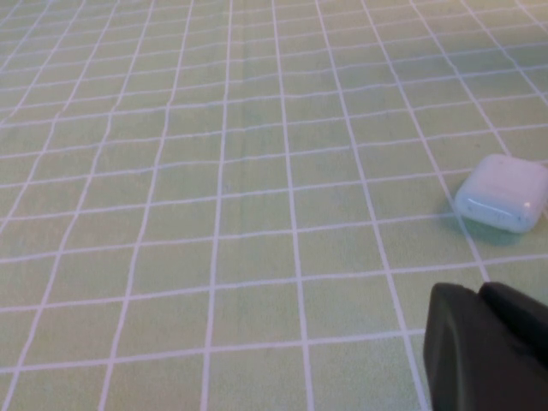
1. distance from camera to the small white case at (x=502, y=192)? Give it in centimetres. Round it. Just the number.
29
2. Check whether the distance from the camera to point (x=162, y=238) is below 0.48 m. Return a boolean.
true
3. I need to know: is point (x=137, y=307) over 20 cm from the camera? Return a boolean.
true
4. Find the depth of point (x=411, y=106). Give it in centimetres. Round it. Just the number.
40
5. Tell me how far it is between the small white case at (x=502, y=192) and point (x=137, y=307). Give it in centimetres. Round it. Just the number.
21
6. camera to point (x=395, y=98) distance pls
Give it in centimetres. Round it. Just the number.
41
